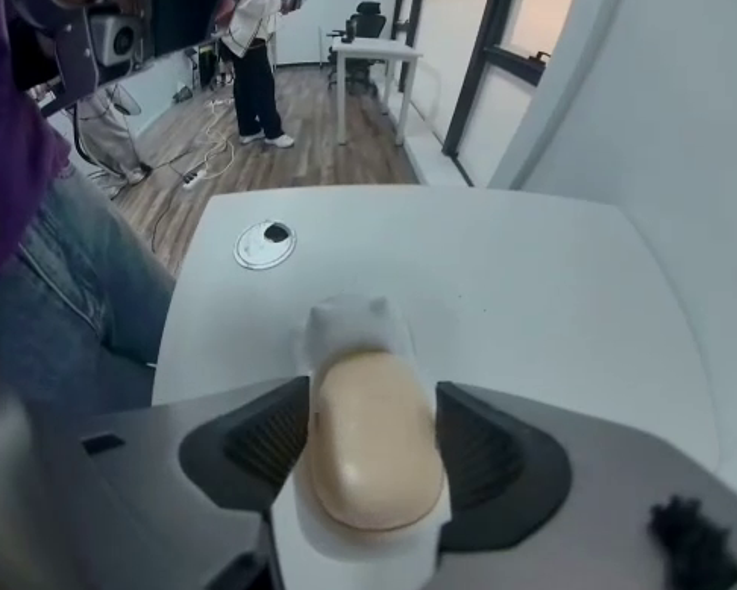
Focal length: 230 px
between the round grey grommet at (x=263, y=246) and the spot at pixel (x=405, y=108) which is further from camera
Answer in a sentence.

In this photo, of the round grey grommet at (x=263, y=246) and the spot at pixel (x=405, y=108), the more distant one is the spot at pixel (x=405, y=108).

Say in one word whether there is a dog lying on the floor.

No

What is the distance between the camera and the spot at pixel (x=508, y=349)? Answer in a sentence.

The estimated depth of the spot at pixel (x=508, y=349) from the camera is 20.7 cm.

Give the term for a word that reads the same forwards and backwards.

A palindrome

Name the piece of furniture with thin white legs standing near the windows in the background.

A white table

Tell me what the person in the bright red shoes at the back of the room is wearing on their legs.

The person's shoes are white rather than red, and they are wearing black pants.

